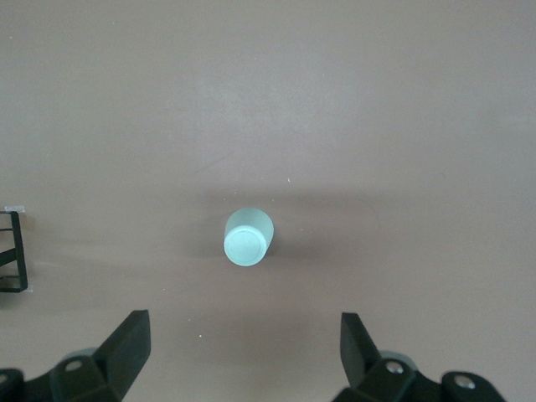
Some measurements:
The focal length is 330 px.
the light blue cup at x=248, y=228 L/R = left
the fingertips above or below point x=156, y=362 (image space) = above
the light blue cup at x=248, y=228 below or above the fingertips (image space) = above
